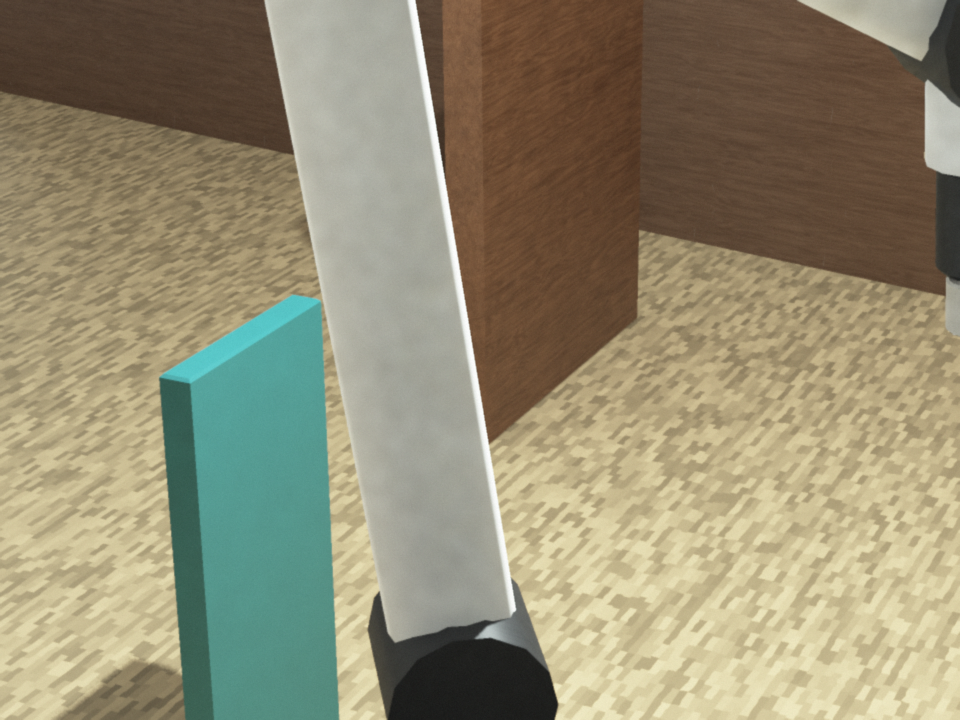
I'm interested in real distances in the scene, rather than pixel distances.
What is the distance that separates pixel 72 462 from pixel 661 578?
1152 mm

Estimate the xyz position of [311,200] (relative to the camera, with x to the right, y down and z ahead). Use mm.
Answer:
(-78, -74, 952)

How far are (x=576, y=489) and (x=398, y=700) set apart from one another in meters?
2.661

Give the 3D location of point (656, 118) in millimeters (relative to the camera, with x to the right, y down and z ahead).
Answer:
(418, -572, 4867)

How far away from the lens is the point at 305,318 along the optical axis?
2621 millimetres

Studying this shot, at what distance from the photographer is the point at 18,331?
4422 millimetres

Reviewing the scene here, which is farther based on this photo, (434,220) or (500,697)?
(500,697)

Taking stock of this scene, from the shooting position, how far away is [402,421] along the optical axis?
0.981 meters

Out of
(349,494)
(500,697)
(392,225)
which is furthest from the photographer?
(349,494)

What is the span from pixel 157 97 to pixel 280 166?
0.569 metres

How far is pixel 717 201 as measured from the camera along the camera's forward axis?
15.869 ft

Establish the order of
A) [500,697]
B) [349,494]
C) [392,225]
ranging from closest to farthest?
1. [392,225]
2. [500,697]
3. [349,494]

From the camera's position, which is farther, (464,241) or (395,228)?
(464,241)

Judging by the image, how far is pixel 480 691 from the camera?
1027mm

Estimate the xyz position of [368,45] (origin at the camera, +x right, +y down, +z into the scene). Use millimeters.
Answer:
(-49, -139, 910)

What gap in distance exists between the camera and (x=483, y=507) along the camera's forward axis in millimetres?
1017

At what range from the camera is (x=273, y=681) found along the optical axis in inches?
106.27

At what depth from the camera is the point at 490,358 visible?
379.1cm

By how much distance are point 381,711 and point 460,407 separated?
6.795ft

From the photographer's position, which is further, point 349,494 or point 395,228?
point 349,494

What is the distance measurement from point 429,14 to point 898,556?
7.484 ft

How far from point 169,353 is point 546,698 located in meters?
3.336

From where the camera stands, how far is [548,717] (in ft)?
3.409
